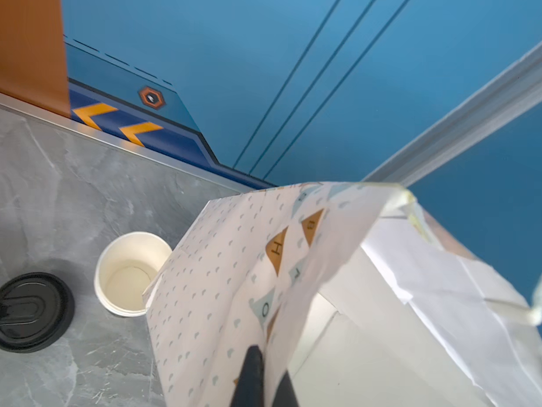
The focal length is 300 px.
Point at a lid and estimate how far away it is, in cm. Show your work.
Location: (32, 306)
Edges: (2, 286), (55, 340)
Size in the image = √((55 - 2)² + (340 - 286)²) = 76 px
Actual size ≈ 8.9 cm
Distance = focal length × actual size / size in the image = 300 × 8.9 / 76 = 35.1 cm
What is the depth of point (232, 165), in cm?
63.5
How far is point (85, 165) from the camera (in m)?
0.520
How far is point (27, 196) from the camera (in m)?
0.458
